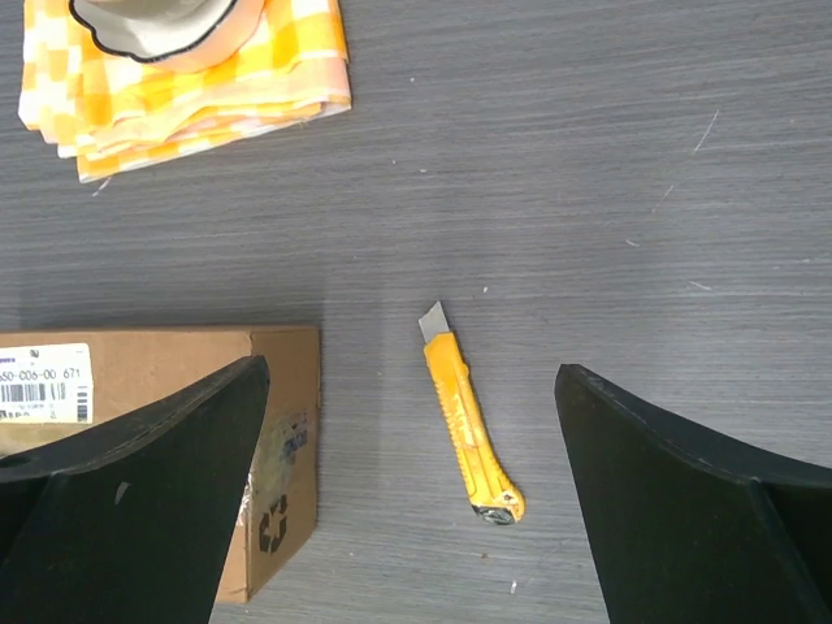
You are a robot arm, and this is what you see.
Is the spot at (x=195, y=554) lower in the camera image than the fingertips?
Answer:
yes
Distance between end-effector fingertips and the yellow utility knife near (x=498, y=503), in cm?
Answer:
20.9
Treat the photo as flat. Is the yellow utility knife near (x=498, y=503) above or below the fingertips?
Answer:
below
